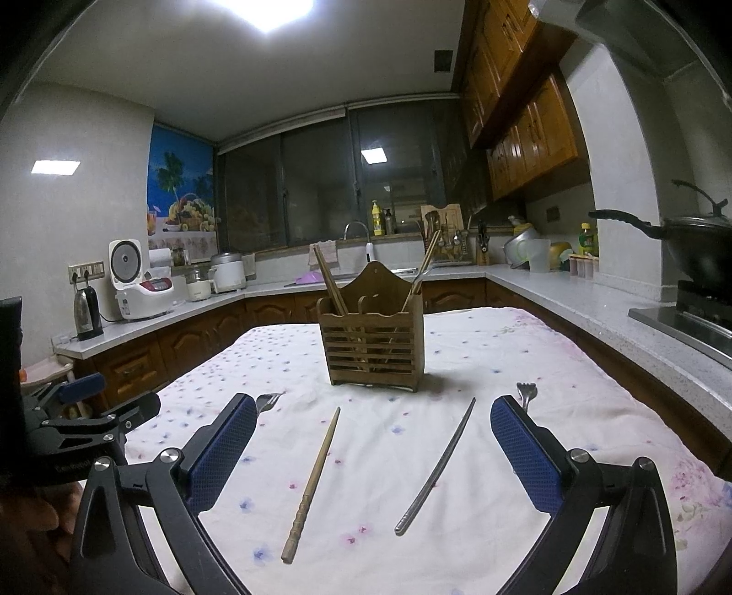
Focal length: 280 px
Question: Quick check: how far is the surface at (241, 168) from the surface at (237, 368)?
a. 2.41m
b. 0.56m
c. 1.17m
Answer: a. 2.41m

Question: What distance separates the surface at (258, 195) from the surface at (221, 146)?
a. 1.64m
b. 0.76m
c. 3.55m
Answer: b. 0.76m

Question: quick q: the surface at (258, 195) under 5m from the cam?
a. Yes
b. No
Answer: a. Yes

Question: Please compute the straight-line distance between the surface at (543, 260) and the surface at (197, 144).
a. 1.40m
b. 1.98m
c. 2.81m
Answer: c. 2.81m

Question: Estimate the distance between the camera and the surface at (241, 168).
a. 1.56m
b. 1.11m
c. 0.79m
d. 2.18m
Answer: d. 2.18m

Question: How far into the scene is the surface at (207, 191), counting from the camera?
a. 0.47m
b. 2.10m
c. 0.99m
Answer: b. 2.10m

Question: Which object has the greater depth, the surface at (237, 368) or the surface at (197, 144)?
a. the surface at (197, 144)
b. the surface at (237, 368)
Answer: a. the surface at (197, 144)

